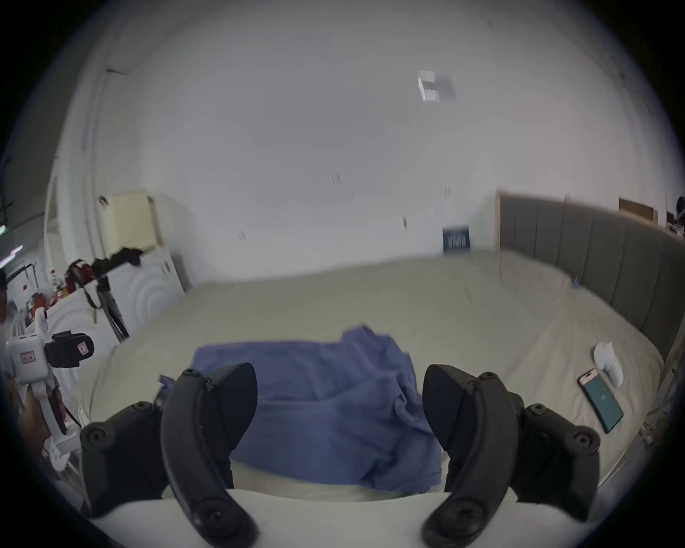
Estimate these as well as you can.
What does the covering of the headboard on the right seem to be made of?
Grey padded fabric
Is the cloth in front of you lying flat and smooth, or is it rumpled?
The cloth is spread out but rumpled, with creases and folds.
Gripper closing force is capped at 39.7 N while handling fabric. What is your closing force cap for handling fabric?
39.7 N
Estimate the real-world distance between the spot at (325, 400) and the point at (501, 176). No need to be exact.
1417 mm
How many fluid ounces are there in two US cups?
16 fluid ounces
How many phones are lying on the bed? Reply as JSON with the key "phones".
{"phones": 1}
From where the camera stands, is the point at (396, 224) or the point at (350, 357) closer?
The point at (350, 357)
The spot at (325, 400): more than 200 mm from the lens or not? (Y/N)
Y
